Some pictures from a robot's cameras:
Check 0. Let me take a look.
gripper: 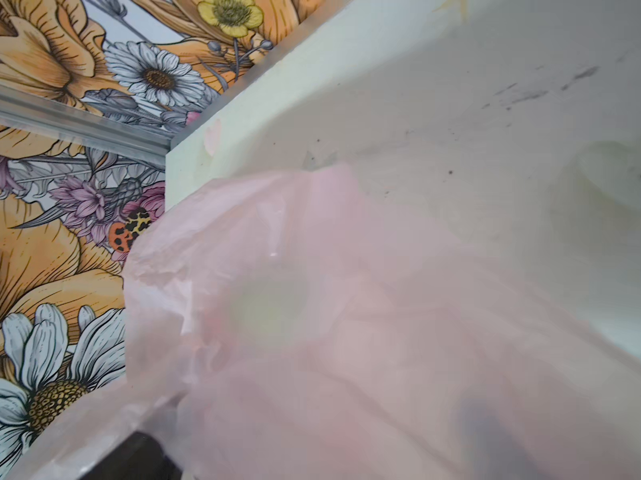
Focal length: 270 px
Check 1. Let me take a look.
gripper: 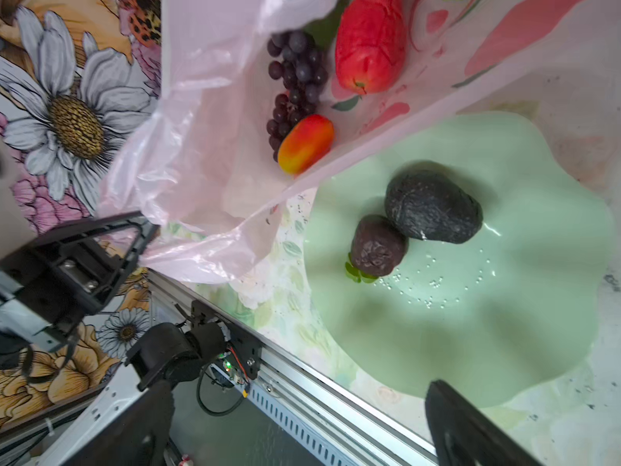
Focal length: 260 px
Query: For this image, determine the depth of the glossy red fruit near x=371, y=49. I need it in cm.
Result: Looks like 23.6 cm.
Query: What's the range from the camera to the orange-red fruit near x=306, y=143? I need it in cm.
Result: About 30.4 cm.
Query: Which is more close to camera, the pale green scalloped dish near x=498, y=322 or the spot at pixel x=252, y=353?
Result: It's the pale green scalloped dish near x=498, y=322.
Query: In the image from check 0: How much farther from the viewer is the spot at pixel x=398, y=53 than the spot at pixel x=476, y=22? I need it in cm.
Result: Close to 3.5 cm.
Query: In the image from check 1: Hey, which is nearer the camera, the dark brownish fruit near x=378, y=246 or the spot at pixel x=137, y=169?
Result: Should be the spot at pixel x=137, y=169.
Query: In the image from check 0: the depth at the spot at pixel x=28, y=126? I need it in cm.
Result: Approximately 44.2 cm.
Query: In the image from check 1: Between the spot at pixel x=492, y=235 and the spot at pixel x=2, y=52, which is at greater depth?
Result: Probably the spot at pixel x=2, y=52.
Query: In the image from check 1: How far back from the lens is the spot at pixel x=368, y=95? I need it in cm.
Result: Roughly 29.9 cm from the viewpoint.
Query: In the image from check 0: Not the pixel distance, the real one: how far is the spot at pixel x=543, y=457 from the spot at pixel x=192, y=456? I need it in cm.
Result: Straight line: 15.8 cm.
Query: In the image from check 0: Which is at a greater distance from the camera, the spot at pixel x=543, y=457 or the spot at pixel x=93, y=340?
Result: The spot at pixel x=93, y=340.
